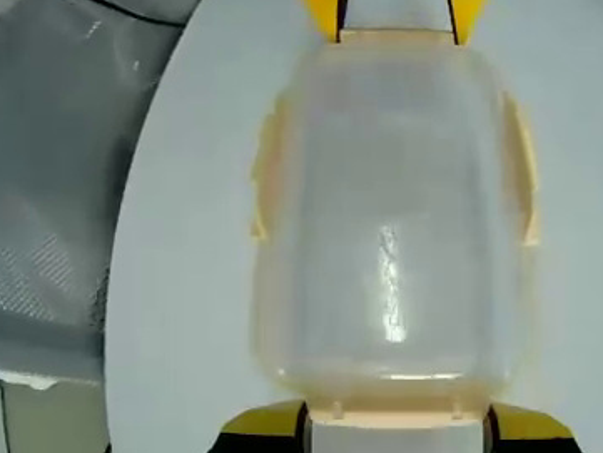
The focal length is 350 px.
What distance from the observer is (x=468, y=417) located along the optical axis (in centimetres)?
9.0

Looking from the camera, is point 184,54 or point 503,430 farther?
point 184,54

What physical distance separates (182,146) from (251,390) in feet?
0.617

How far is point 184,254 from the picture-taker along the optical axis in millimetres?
231

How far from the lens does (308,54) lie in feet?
0.923

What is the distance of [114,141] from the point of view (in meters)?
0.315

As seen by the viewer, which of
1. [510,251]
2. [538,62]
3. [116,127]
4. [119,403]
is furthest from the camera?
[116,127]

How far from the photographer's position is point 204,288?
0.218 m

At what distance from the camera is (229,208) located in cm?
23.6

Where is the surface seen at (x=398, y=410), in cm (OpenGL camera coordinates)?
(2.8, -5.9, -9.9)

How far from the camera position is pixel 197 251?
22.9 cm

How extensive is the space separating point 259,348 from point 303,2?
0.327m

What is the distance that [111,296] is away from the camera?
23.6cm

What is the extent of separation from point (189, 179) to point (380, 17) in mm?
220

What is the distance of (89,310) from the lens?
232 millimetres

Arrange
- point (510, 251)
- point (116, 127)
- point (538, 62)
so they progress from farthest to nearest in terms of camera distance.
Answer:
point (116, 127), point (538, 62), point (510, 251)

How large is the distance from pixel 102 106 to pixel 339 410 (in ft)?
1.166

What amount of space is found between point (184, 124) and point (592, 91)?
1.146ft

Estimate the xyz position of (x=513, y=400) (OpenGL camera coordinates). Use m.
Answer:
(0.110, -0.095, -0.149)

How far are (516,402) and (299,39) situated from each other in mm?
326

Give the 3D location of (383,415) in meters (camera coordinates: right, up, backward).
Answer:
(0.024, -0.060, -0.099)

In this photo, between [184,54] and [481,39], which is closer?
[481,39]

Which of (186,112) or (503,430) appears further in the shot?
(186,112)
